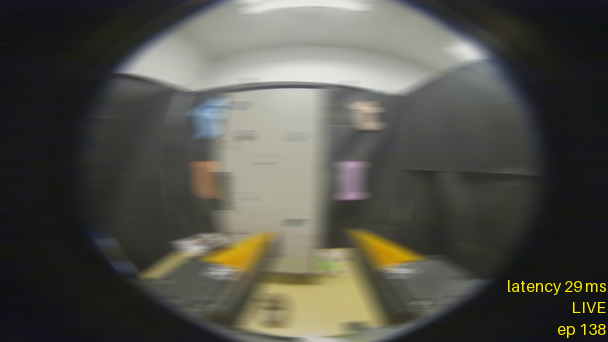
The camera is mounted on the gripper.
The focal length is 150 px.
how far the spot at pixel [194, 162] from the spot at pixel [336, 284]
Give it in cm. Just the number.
128.9
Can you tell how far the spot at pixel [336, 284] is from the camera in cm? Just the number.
54.1
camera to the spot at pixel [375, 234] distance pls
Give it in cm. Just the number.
100.3
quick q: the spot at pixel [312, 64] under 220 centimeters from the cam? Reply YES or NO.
YES
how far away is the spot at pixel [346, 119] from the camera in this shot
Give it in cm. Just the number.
102.2
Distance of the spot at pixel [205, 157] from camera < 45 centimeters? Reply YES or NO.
NO
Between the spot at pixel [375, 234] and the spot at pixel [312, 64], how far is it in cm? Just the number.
169.3
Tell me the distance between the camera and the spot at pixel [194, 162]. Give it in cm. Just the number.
91.7
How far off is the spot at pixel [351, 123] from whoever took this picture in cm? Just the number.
102.1
